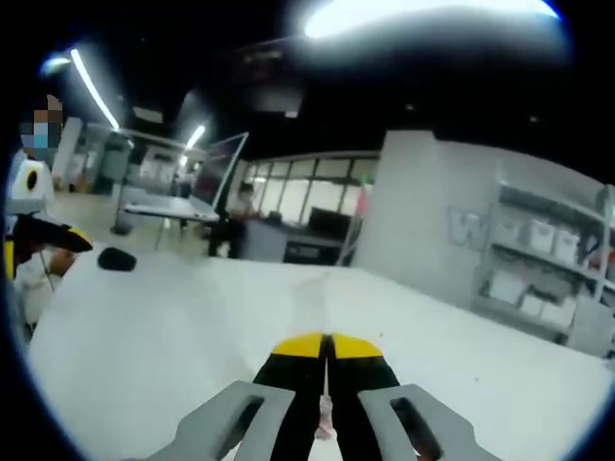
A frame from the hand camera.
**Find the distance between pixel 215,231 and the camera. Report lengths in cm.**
70 centimeters

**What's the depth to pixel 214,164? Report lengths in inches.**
25 inches

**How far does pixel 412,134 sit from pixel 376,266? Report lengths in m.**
2.36 meters

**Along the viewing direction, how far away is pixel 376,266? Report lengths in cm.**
312 centimeters

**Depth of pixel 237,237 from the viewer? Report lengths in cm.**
275 centimeters

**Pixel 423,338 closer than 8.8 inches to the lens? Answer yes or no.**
no

